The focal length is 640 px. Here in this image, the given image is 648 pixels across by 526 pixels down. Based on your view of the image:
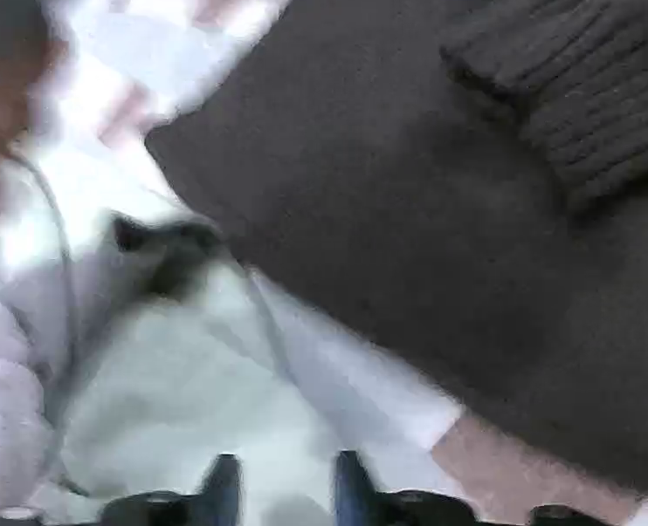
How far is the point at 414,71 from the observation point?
0.294 meters

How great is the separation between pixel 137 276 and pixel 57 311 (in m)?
0.055

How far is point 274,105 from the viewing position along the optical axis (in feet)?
1.125

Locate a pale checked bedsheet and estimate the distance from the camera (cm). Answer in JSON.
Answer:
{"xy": [204, 9], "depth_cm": 46.3}

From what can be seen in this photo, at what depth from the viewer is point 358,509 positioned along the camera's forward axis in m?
0.100

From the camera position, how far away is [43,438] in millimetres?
294

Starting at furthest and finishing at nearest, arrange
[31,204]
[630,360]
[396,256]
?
[31,204]
[396,256]
[630,360]

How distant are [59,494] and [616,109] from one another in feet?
0.943

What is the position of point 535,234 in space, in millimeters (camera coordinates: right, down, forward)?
(75, -11, 223)

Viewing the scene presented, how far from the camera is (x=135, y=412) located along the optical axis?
275 millimetres

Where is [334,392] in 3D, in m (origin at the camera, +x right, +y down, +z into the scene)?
(0.004, 0.048, 0.238)

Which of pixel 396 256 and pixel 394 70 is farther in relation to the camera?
pixel 394 70

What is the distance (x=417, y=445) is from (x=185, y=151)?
0.231 meters

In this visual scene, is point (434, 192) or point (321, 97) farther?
point (321, 97)

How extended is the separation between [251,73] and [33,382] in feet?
0.701

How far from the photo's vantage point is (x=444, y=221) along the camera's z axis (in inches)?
9.75

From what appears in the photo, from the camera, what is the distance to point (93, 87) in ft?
1.682

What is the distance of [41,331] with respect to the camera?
0.331 m
